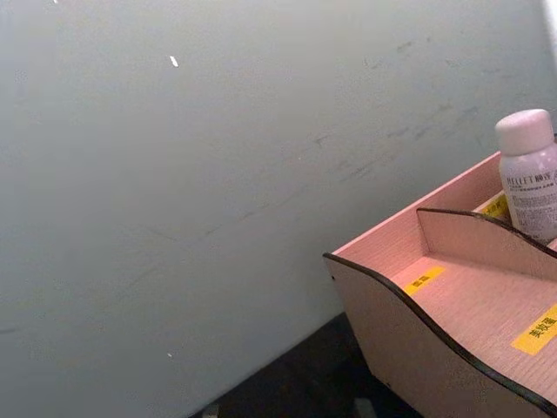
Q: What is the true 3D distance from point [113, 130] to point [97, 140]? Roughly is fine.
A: about 18 millimeters
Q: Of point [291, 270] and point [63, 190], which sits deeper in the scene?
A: point [291, 270]
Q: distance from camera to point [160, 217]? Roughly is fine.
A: about 357 millimeters
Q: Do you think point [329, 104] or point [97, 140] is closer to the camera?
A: point [97, 140]
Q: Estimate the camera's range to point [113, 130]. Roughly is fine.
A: about 331 millimeters
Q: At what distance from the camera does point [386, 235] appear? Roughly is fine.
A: about 357 millimeters
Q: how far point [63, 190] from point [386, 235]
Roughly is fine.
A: about 323 millimeters
